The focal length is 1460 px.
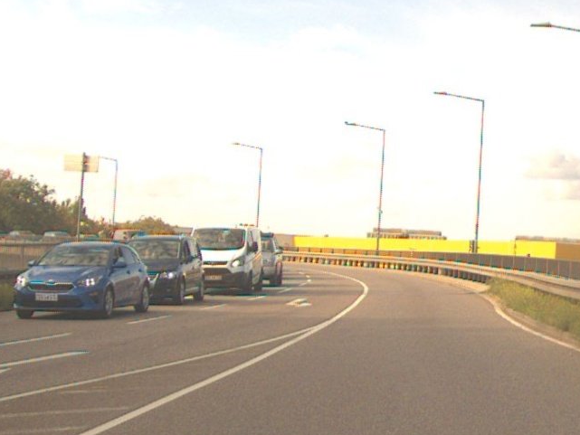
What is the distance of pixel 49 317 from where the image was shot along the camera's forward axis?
28939 mm

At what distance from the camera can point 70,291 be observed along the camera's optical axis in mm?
28695

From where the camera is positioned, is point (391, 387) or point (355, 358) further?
point (355, 358)

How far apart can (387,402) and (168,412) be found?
2101mm

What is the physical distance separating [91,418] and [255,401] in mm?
1812

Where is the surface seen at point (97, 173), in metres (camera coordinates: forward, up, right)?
(39.81, 1.12, -5.04)

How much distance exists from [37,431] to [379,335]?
13.3m

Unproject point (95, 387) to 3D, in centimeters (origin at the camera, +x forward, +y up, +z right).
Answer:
(1536, -166, -197)

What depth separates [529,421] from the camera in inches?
485

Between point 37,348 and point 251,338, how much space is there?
3.59 meters

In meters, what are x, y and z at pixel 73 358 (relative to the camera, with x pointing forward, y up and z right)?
(19.35, -1.73, -2.76)

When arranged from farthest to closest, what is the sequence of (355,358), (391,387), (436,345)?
1. (436,345)
2. (355,358)
3. (391,387)

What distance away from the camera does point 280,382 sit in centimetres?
1590

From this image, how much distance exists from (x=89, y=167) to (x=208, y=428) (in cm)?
2819

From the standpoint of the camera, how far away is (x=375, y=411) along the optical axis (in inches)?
511

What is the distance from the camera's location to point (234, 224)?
44.3m

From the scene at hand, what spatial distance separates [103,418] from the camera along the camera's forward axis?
12.7 m

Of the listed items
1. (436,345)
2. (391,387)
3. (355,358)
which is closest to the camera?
(391,387)

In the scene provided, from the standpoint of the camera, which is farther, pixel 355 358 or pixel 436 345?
pixel 436 345

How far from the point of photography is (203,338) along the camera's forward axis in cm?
2344

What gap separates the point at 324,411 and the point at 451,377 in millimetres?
3474

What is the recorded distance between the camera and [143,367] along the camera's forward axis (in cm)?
1792
